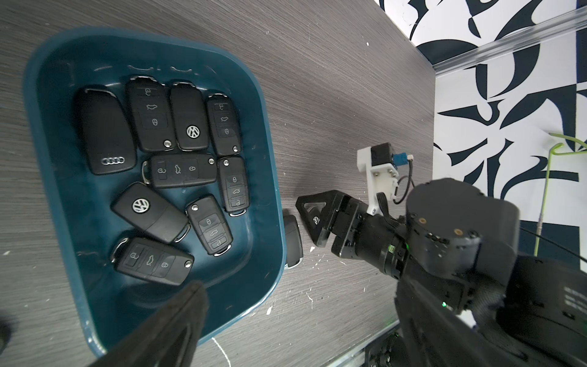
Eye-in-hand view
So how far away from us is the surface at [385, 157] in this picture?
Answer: 10.0 in
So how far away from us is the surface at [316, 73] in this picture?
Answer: 14.3 in
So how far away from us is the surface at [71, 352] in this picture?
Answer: 7.0 in
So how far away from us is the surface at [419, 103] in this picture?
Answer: 25.3 in
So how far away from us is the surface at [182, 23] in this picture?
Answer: 9.2 in
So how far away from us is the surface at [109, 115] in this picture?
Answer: 6.9 in
